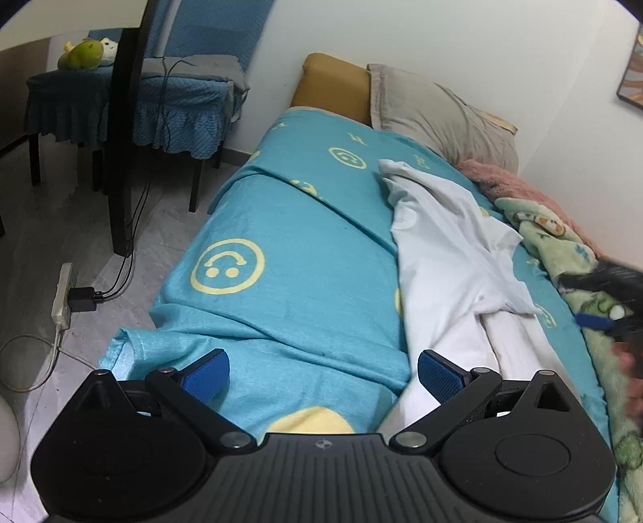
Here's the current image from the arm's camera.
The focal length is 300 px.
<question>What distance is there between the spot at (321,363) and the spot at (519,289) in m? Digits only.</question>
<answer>0.360</answer>
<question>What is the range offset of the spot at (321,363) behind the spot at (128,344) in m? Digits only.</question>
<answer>0.042</answer>
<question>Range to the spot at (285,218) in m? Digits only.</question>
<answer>0.327</answer>
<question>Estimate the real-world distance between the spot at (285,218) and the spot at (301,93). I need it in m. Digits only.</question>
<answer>0.787</answer>
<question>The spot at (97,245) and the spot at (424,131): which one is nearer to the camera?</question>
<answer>spot at (97,245)</answer>
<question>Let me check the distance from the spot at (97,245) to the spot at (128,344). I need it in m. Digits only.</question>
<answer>0.730</answer>
